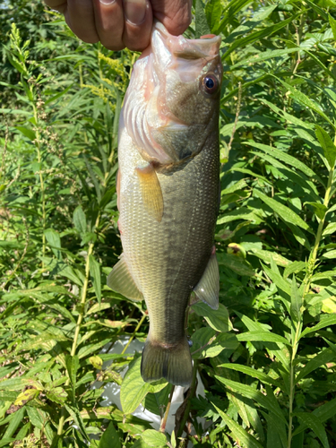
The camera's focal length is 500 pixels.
Operator: Is the fish seen at (x=169, y=193) or the green leaf seen at (x=258, y=34) the nearer one? Answer in a sentence.
Robot: It's the fish.
Operator: Is point (x=111, y=120) or point (x=164, y=287) the nearer one? Answer in a sentence.
Robot: It's point (x=164, y=287).
Operator: Determine whether point (x=167, y=192) is positioned at a distance of less than 85 centimeters from the camera. (Y/N)
Robot: Y
Operator: What's the range from the camera to point (x=142, y=150)? Report lengths in cm. Tell me briefly.
Robot: Estimated at 41.3 centimeters.
